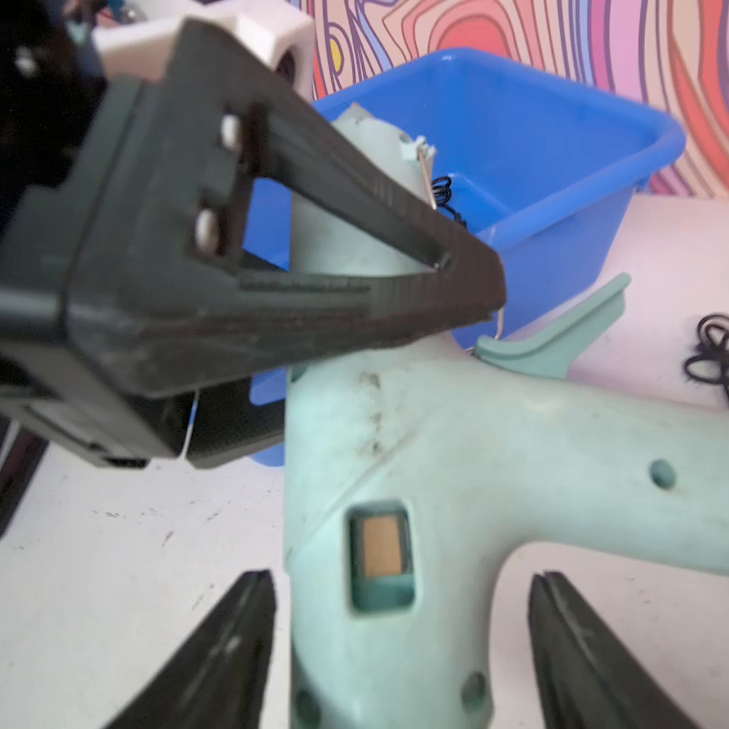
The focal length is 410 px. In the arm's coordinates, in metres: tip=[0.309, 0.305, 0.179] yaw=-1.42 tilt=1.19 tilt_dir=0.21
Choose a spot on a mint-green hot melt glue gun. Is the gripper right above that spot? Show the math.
Mint-green hot melt glue gun: pixel (477, 442)
Where the gripper would land: (412, 597)
Offset right in the image: about 0.018 m
Offset up in the image: about 0.019 m
Image right, in the arm's axes = (cos(yaw), sin(yaw)) = (cos(-1.42), sin(-1.42)) = (0.150, -0.989)
Image up, in the arm's axes = (-sin(yaw), cos(yaw)) = (0.989, 0.150)
Move = offset right * image right + offset up * image up = 0.018 * (0.150, -0.989) + 0.019 * (0.989, 0.150) = (0.021, -0.015) m
Goal = tip + move = (0.309, 0.305) + (0.021, -0.015) = (0.330, 0.290) m
Length of the move = sqrt(0.021^2 + (-0.015)^2) = 0.026 m
Lined up (within 0.02 m)? 0.026 >= 0.02, so no
